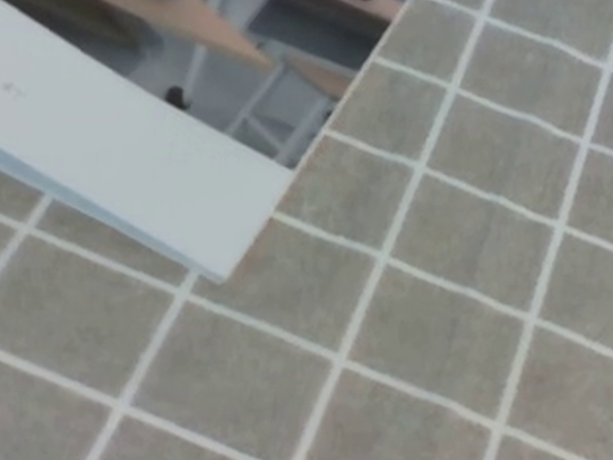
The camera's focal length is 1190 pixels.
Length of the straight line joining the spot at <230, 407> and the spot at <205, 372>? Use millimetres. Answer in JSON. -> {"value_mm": 12}
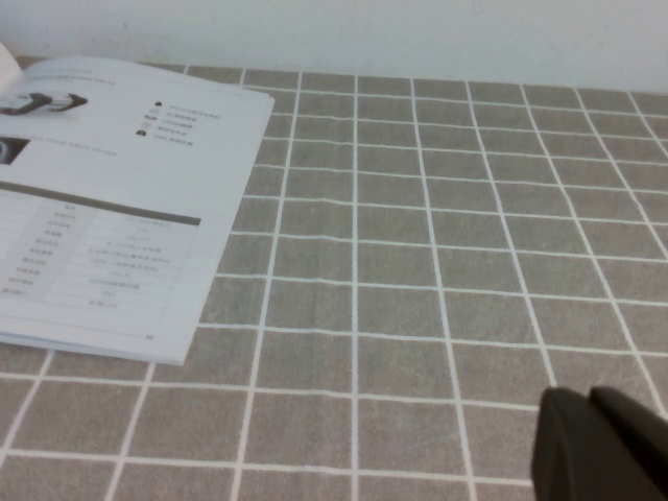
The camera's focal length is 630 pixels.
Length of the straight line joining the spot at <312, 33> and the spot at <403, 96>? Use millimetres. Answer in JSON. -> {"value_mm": 94}
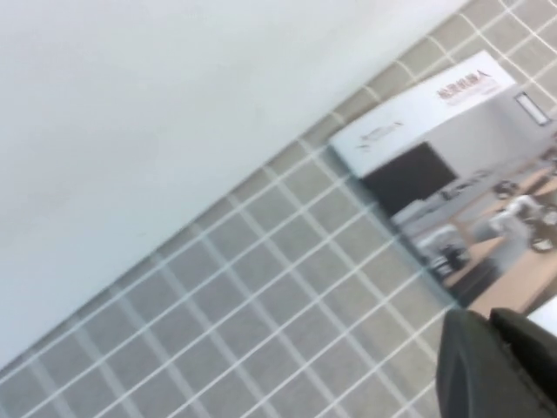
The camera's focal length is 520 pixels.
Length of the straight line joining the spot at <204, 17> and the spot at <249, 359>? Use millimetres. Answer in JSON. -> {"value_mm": 310}
